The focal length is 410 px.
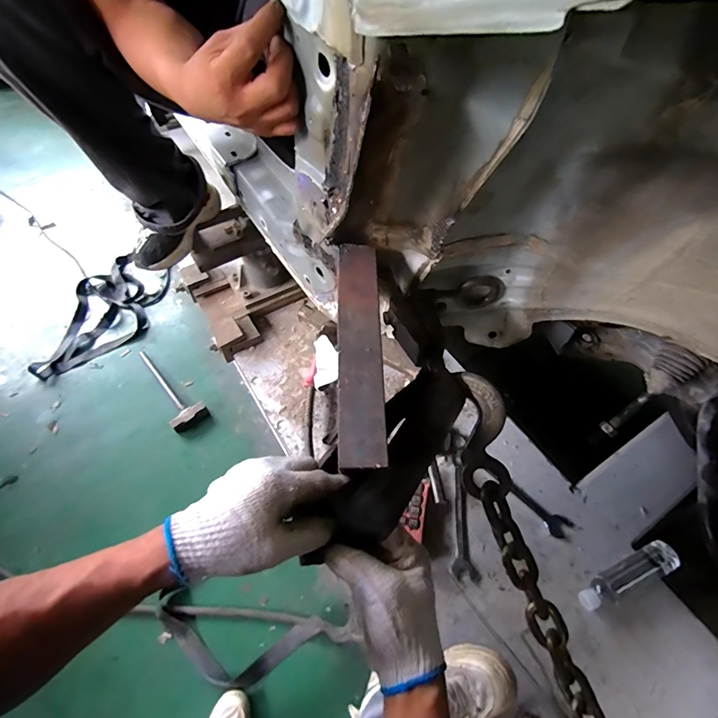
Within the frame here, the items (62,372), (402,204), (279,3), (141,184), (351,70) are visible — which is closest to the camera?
(351,70)

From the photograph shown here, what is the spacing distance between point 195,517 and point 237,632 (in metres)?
1.12

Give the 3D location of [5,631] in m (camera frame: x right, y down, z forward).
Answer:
(-0.257, 0.198, 0.298)

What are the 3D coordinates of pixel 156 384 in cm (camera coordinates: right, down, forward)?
(-84.0, 10.4, 169.9)

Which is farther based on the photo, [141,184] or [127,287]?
[127,287]

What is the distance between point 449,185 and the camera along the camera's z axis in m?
0.42

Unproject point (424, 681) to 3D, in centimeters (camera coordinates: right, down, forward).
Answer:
(5.1, 25.0, 31.7)

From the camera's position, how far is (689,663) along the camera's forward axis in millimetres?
732

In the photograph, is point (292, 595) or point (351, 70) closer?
point (351, 70)

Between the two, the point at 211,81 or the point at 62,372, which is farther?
the point at 62,372

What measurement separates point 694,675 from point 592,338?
2.022 feet

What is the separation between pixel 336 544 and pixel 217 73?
0.45 metres

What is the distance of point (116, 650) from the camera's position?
45.54 inches

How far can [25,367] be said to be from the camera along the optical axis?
69.39 inches

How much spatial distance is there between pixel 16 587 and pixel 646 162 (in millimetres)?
670

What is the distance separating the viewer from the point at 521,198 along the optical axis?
505 millimetres

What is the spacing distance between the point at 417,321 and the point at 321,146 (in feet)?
0.75

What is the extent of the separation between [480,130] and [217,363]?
1.57 meters

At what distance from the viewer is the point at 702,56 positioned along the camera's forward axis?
11.42 inches

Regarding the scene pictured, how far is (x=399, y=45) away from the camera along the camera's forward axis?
0.959 ft

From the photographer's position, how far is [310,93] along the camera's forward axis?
0.39 m

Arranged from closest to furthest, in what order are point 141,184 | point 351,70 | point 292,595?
point 351,70 < point 141,184 < point 292,595

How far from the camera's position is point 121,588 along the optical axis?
1.009ft
